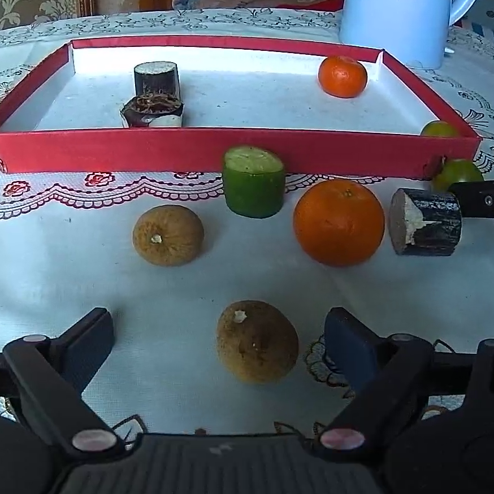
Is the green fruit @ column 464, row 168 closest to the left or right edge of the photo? right
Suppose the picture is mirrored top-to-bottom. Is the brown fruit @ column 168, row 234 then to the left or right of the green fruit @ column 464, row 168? left
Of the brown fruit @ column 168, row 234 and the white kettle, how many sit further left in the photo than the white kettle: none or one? one
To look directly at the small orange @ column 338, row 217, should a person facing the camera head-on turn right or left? left
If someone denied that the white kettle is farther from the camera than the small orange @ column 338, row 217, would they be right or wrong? wrong
